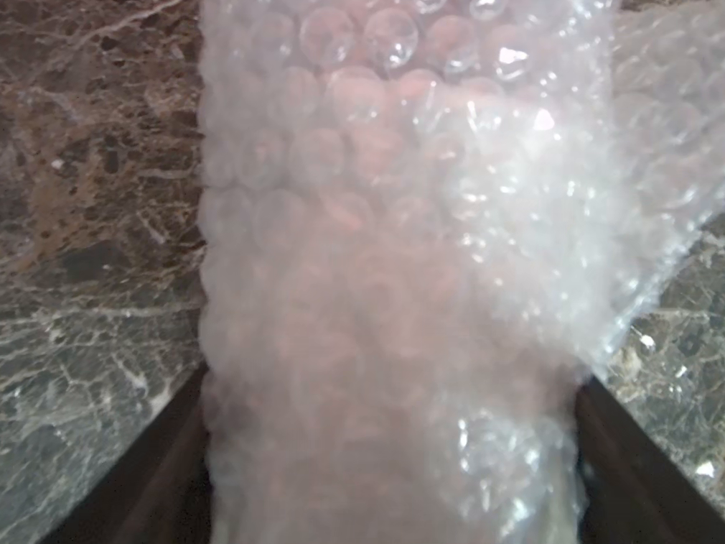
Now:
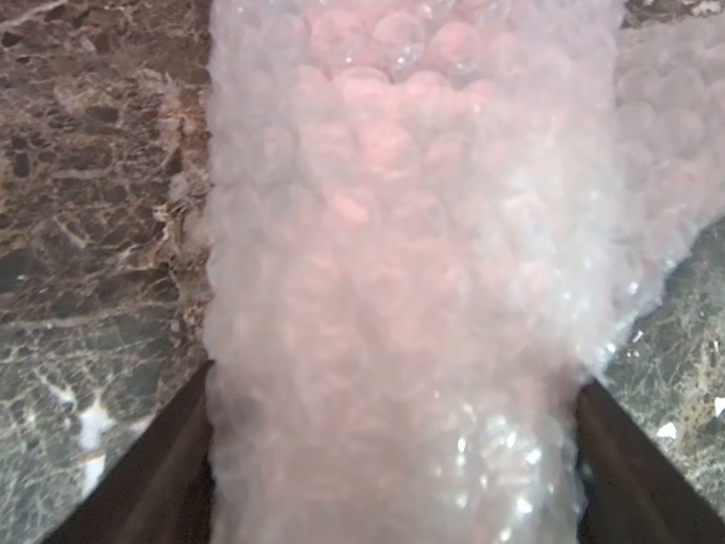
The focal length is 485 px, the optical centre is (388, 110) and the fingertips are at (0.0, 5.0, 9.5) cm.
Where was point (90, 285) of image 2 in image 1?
[167, 279]
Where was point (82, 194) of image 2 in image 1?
[164, 192]
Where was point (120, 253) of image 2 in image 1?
[195, 251]
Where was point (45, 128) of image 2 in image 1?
[135, 128]
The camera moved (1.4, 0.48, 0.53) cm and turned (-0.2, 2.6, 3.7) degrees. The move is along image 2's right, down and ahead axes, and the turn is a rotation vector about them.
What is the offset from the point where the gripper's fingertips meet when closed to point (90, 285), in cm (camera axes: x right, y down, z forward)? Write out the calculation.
Match in image 1: (167, 279)
Lens distortion: small
Without the rotation = (167, 279) rotated by (0.2, -2.6, -3.7) degrees = (152, 296)
Shift in x = 152 - 90 = 62 px
Pixels from centre = 152 - 388 = -236 px
Depth = (focal length * move right - pixels from centre * move ahead) / shift = (485 * 1.4 - (-236) * 0.53) / 62 = (679 - (-125.08)) / 62 = 804.08 / 62 = 13.0 cm
Right of the camera ~ -8.0 cm
Down from the camera ~ 4.4 cm
Offset = (right, down, depth) - fingertips = (-8.0, 4.4, 13.0) - (0.0, 5.0, 9.5) = (-8.0, -0.6, 3.5) cm
Between the fingers? no
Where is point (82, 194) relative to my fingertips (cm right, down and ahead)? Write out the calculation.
Match in image 1: (164, 192)
Lens distortion: small
Without the rotation = (164, 192) rotated by (0.2, -2.6, -3.7) degrees = (143, 207)
Shift in x = 143 - 82 = 61 px
Pixels from centre = 143 - 388 = -245 px
Depth = (focal length * move right - pixels from centre * move ahead) / shift = (485 * 1.4 - (-245) * 0.53) / 61 = (679 - (-129.85)) / 61 = 808.85 / 61 = 13.3 cm
Right of the camera = (x - centre x) * depth / focal length = (82 - 388) * 13.3 / 485 = -8.4 cm
Down from the camera = (y - centre y) * depth / focal length = (194 - 110) * 13.3 / 485 = 2.3 cm
Offset = (right, down, depth) - fingertips = (-8.4, 2.3, 13.3) - (0.0, 5.0, 9.5) = (-8.4, -2.7, 3.8) cm
Between the fingers? no
